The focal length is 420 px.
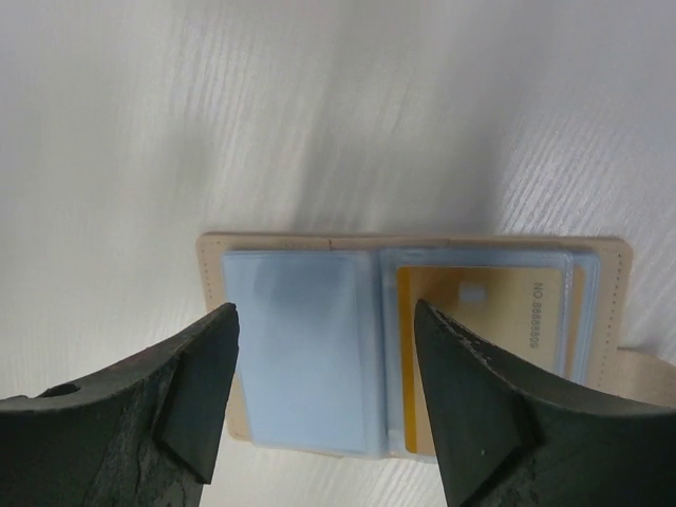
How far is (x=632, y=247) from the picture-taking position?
13.5cm

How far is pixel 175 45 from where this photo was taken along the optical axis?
148mm

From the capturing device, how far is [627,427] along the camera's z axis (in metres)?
0.044

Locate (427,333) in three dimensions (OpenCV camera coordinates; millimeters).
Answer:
(28, 24, 130)

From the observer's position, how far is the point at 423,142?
0.139 meters

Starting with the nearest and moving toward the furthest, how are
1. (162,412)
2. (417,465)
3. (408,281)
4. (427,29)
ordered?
(162,412)
(427,29)
(408,281)
(417,465)

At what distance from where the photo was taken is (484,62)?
127 mm

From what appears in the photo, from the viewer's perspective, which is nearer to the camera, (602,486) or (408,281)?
(602,486)

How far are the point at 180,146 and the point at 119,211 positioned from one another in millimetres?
44

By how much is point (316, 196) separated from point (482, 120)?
63 mm

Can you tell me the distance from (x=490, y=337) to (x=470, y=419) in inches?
2.61

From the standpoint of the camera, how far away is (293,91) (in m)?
0.144

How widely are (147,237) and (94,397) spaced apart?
123 millimetres

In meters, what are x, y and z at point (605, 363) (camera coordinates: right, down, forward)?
(0.098, 0.039, 0.150)

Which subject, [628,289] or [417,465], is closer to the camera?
[628,289]

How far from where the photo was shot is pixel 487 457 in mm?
81

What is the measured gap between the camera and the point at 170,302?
18.8cm

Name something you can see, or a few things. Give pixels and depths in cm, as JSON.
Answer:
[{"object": "yellow card", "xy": [481, 316], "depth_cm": 14.9}]
